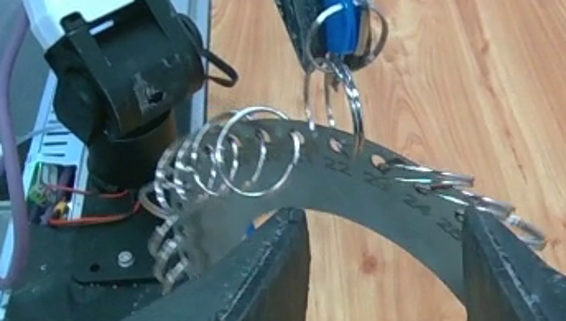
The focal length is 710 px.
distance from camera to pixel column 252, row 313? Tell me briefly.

That's 9.6 centimeters.

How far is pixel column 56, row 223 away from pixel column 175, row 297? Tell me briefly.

Estimated: 44.2 centimeters.

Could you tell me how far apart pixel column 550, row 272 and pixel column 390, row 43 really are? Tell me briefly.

Around 57.9 centimeters.

